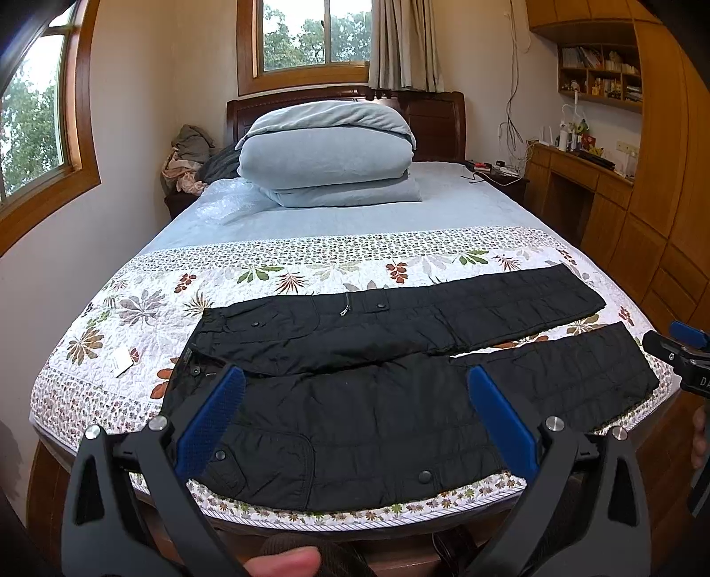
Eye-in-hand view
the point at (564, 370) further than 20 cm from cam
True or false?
true
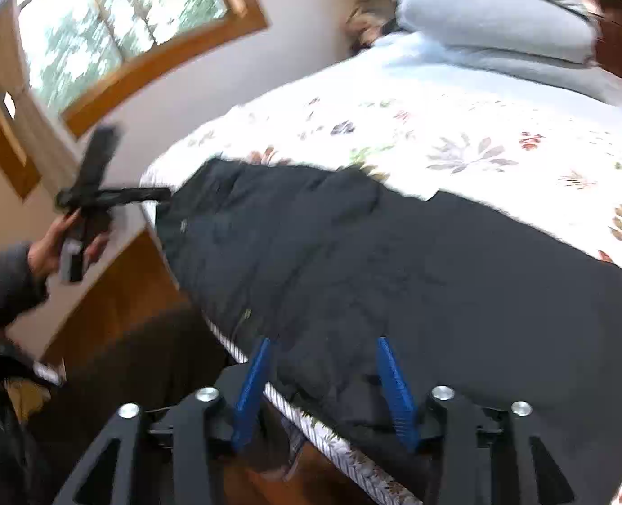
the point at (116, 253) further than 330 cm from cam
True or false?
false
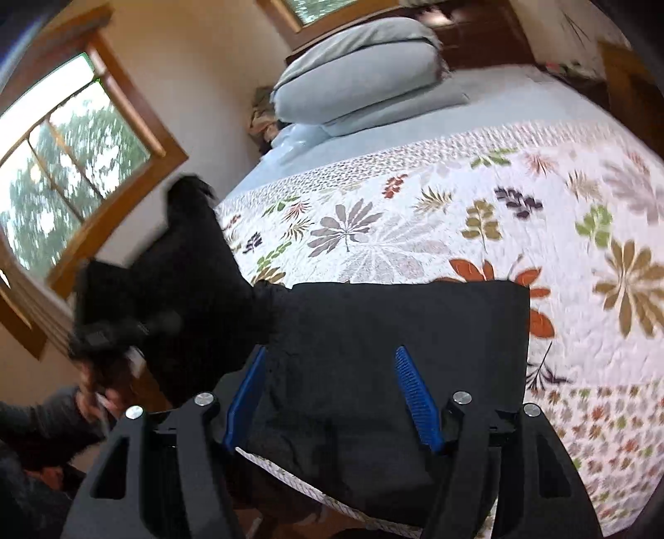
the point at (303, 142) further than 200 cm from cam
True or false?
false
